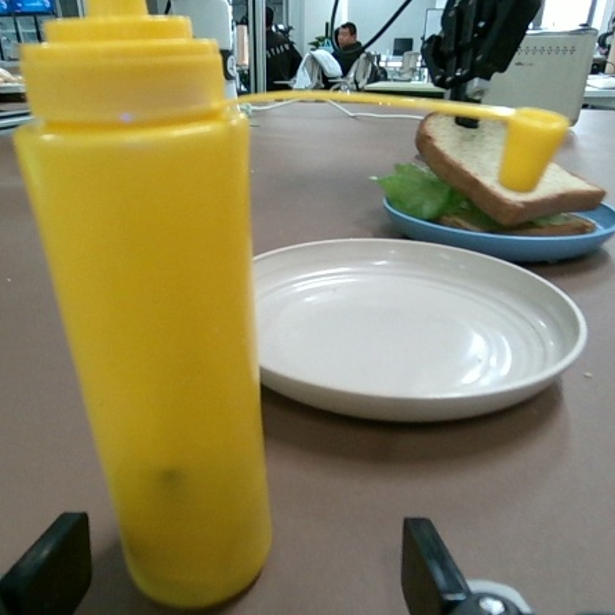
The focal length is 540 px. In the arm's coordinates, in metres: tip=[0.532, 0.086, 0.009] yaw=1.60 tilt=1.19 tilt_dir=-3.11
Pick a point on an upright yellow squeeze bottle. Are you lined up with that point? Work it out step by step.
Upright yellow squeeze bottle: pixel (145, 304)
Where the gripper would land if it went straight down: (251, 527)
Offset right in the picture ≈ -0.016 m
Offset up in the picture ≈ -0.019 m (as if seen from straight overhead; perspective puts the point's pixel above the landing spot)
Picture right, in the arm's axes = (cos(yaw), sin(yaw)) = (cos(1.60), sin(1.60)) = (-0.029, 1.000)
Picture up, in the arm's axes = (-sin(yaw), cos(yaw)) = (-1.000, -0.029)
Move = offset right · picture right + offset up · picture up = -0.016 · (-0.029, 1.000) + (-0.019) · (-1.000, -0.029) = (0.019, -0.015) m
New position = tip + move = (0.532, 0.086) + (0.019, -0.015) = (0.551, 0.071) m
Distance to move = √(0.019² + (-0.015)²) = 0.024 m
Lined up (within 0.02 m)? 0.024 ≥ 0.02, so no
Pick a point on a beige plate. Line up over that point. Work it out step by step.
Beige plate: pixel (414, 324)
Where the gripper would land if it went straight down: (251, 527)
Offset right in the picture ≈ 0.088 m
Offset up in the picture ≈ 0.160 m
Picture right, in the arm's axes = (cos(yaw), sin(yaw)) = (cos(1.60), sin(1.60)) = (-0.029, 1.000)
Picture up, in the arm's axes = (-sin(yaw), cos(yaw)) = (-1.000, -0.029)
Move = offset right · picture right + offset up · picture up = 0.088 · (-0.029, 1.000) + 0.160 · (-1.000, -0.029) = (-0.163, 0.083) m
New position = tip + move = (0.532, 0.086) + (-0.163, 0.083) = (0.369, 0.169) m
Distance to move = √((-0.163)² + 0.083²) = 0.183 m
Lined up before moving (within 0.02 m)? 0.183 ≥ 0.02, so no
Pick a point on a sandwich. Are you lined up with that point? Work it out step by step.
Sandwich: pixel (479, 166)
Where the gripper would land if it went straight down: (251, 527)
Offset right in the picture ≈ 0.170 m
Offset up in the picture ≈ 0.317 m
Picture right, in the arm's axes = (cos(yaw), sin(yaw)) = (cos(1.60), sin(1.60)) = (-0.029, 1.000)
Picture up, in the arm's axes = (-sin(yaw), cos(yaw)) = (-1.000, -0.029)
Move = offset right · picture right + offset up · picture up = 0.170 · (-0.029, 1.000) + 0.317 · (-1.000, -0.029) = (-0.322, 0.161) m
New position = tip + move = (0.532, 0.086) + (-0.322, 0.161) = (0.210, 0.247) m
Distance to move = √((-0.322)² + 0.161²) = 0.360 m
Lined up (within 0.02 m)? 0.360 ≥ 0.02, so no
